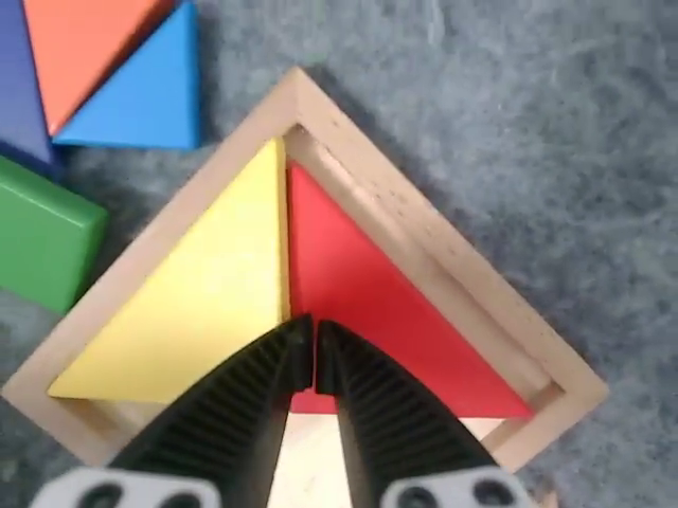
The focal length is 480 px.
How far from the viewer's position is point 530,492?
0.151m

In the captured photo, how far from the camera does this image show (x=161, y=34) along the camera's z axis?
0.388 feet

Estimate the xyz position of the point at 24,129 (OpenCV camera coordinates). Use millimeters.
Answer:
(-86, -33, 127)

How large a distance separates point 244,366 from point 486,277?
0.066m

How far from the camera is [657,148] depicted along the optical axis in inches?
4.99

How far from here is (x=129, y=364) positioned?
5.25 inches

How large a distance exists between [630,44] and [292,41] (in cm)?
8.7

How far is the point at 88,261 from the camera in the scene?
0.435ft

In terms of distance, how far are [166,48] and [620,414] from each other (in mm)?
163

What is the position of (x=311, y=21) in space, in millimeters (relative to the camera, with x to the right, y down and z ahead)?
(-10, -60, 124)

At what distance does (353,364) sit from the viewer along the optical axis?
11.0 centimetres

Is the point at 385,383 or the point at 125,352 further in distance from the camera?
the point at 125,352

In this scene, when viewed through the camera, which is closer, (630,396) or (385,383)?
(385,383)

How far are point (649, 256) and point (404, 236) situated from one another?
0.225 ft

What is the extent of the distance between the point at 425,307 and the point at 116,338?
3.37 inches

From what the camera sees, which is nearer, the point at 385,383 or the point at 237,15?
the point at 385,383

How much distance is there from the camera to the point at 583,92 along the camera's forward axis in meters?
0.125

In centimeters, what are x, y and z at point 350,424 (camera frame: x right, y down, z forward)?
(0.0, 3.4, 9.5)

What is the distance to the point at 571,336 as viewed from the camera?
13.8 centimetres

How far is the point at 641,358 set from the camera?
0.139 meters

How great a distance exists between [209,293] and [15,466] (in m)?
0.094
